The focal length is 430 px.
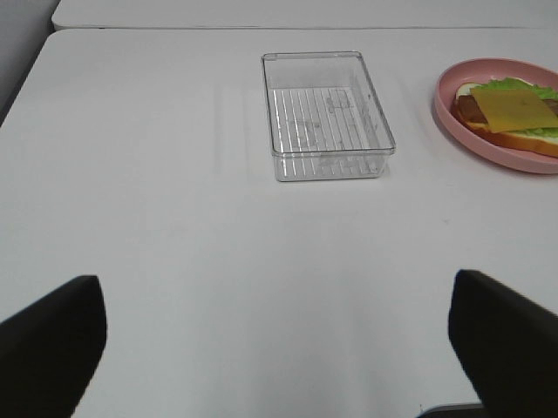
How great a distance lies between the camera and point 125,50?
0.641 meters

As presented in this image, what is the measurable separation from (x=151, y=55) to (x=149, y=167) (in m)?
0.230

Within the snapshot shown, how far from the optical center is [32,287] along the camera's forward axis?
1.272ft

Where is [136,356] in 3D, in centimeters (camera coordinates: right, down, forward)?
(-11.4, 13.5, 35.1)

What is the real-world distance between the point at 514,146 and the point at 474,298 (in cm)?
46.4

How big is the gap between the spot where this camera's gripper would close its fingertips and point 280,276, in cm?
28.6

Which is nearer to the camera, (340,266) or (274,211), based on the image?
(340,266)

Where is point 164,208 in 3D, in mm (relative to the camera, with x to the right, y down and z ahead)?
(-118, 19, 451)

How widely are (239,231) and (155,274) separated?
9.0 centimetres

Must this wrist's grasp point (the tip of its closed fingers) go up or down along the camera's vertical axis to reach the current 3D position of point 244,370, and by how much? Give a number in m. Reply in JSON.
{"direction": "down", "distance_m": 0.113}

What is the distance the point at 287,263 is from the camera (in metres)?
0.412

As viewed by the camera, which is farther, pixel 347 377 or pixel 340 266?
pixel 340 266

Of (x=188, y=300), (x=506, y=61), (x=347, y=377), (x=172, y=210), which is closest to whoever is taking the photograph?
(x=347, y=377)

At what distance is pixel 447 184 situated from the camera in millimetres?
486

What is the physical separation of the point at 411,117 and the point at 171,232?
1.108ft

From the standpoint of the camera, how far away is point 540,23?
0.724 m

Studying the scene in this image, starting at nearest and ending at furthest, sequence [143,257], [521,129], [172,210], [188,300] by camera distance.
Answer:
[188,300], [143,257], [172,210], [521,129]

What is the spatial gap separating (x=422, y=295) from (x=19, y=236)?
1.270 feet

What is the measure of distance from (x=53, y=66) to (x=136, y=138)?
20.3cm

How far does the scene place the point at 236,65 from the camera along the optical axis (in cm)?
62.5

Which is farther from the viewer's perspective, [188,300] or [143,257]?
[143,257]

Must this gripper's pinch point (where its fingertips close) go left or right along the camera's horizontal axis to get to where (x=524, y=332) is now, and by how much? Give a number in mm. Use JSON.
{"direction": "right", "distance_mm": 51}

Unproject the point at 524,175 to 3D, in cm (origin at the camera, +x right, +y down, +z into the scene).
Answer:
(28.3, -1.7, 49.7)

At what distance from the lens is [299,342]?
36.2cm

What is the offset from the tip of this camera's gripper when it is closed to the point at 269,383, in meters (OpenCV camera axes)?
(-0.006, 0.120, 0.219)

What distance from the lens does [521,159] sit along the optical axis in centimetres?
48.0

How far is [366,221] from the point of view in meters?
0.448
